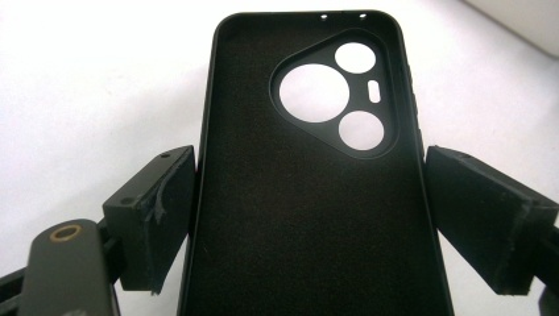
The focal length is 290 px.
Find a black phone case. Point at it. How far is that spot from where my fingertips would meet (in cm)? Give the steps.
Where the fingertips would meet: pixel (305, 163), depth ~ 11.2 cm
Black phone case: pixel (315, 241), depth ~ 8.4 cm
Forward = object depth - fingertip depth = 8.4 - 11.2 = -2.8 cm
Right of the fingertips ~ 0.1 cm
Down from the fingertips ~ 2.2 cm
Straight-line distance = sqrt(forward**2 + right**2 + down**2) = sqrt((-2.8)**2 + 0.1**2 + 2.2**2) = 3.6 cm
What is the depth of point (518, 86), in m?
0.244
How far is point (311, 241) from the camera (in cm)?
8.4
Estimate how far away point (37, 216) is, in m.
0.144
